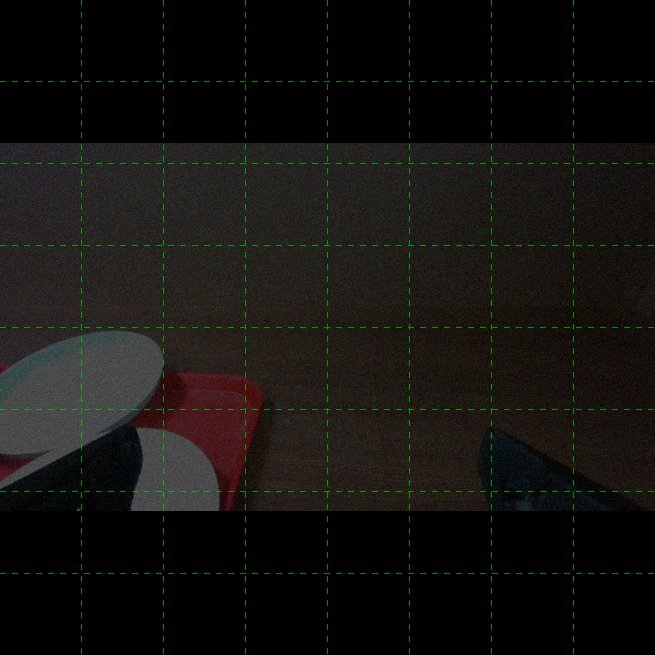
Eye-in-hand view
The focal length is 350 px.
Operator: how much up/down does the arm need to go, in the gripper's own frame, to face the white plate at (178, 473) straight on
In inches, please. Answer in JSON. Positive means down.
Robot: {"down_in": 6.8}
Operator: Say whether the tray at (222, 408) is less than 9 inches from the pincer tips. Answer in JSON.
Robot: {"result": false}
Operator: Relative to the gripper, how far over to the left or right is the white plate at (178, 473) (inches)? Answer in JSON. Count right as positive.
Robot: {"right_in": -4.4}
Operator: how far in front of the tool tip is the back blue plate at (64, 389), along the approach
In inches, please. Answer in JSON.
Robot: {"result_in": 10.1}
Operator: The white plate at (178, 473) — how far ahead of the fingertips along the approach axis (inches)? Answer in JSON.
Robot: {"result_in": 5.5}
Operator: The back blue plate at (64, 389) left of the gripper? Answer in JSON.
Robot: {"result": true}
